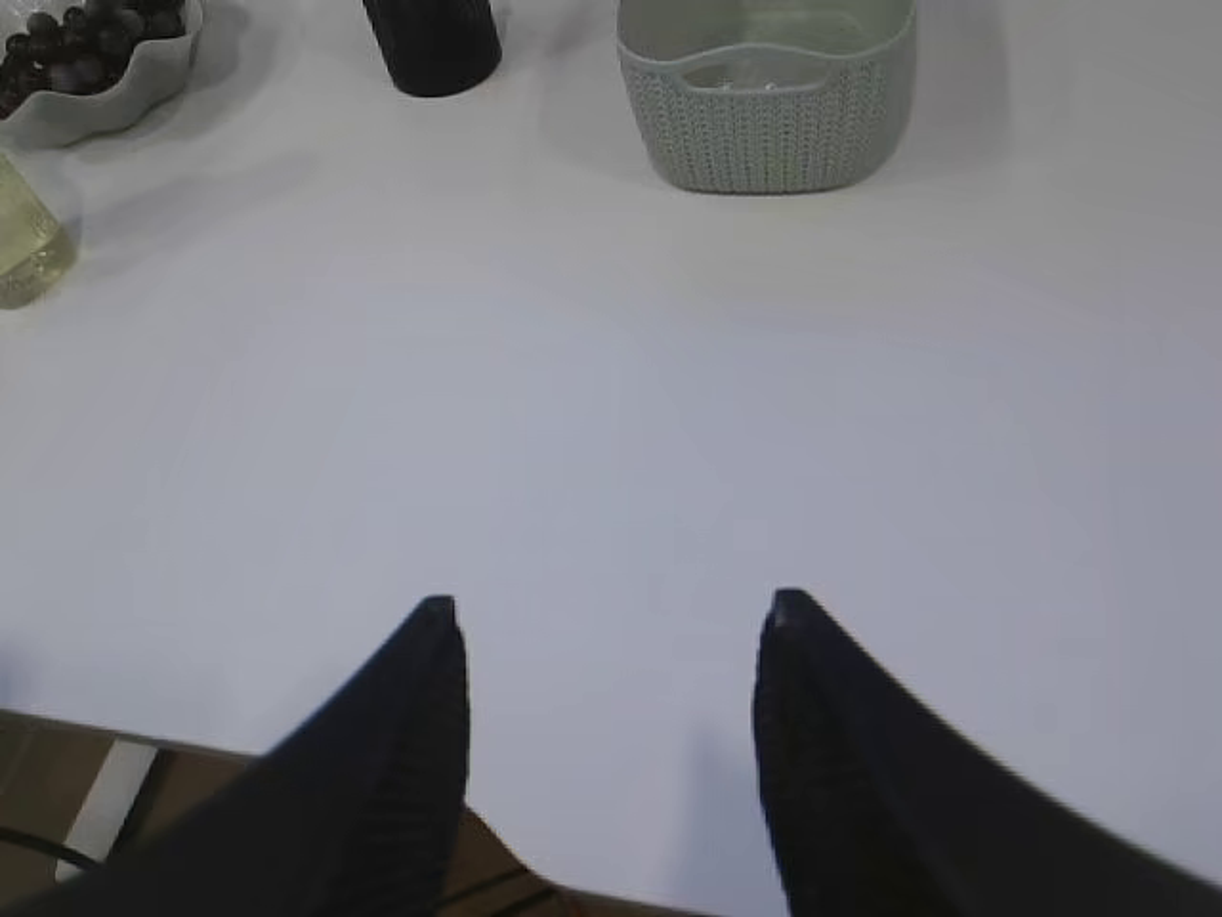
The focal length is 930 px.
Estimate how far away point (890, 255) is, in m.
0.482
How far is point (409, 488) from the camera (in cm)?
43.6
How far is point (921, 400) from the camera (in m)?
0.425
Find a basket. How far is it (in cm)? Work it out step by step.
Location: (774, 86)
Endpoints: (629, 97), (911, 97)
Size in pixels = 911 - 629 = 282 px
Real size ≈ 14.9 cm
Depth = focal length × real size / size in pixels = 930 × 14.9 / 282 = 49.1 cm
